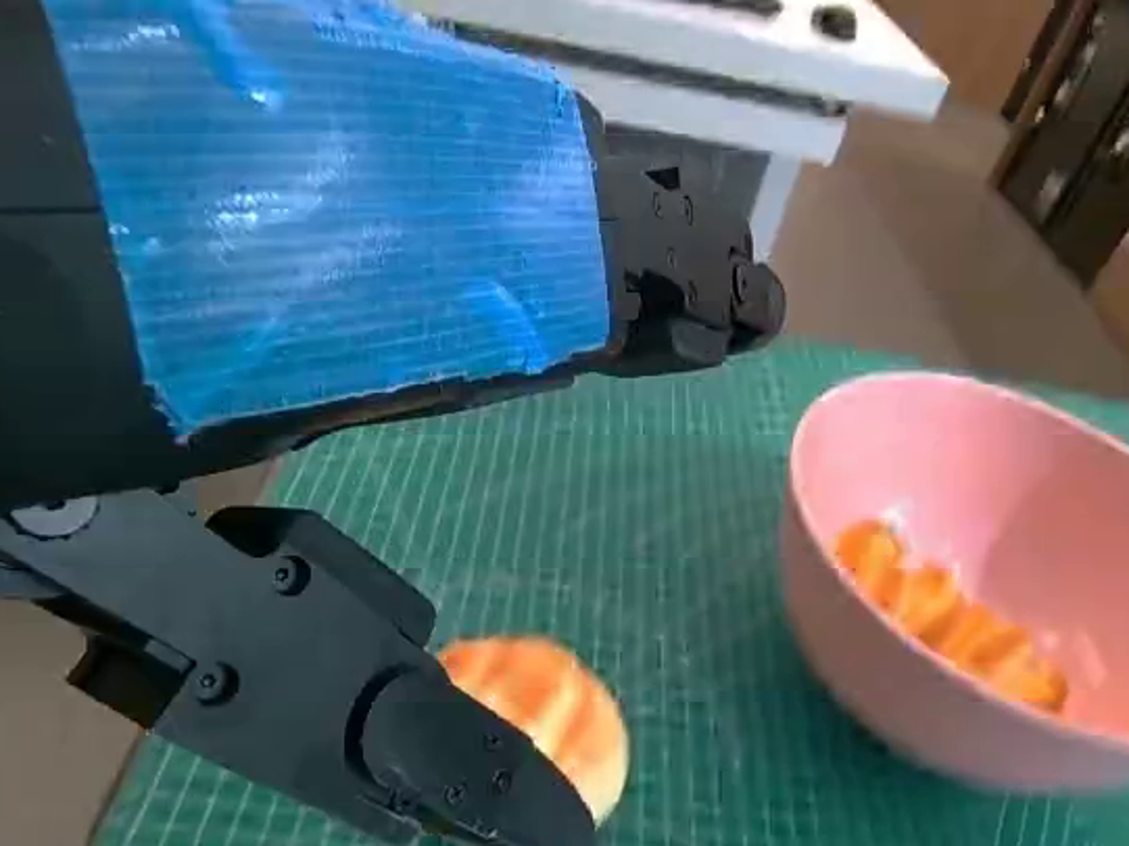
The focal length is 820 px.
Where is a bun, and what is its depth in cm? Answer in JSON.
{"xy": [560, 709], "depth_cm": 27.1}
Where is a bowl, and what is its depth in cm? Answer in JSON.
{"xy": [1125, 627], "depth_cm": 34.3}
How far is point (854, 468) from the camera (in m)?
0.372
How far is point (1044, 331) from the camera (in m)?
2.259
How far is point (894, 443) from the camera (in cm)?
37.9
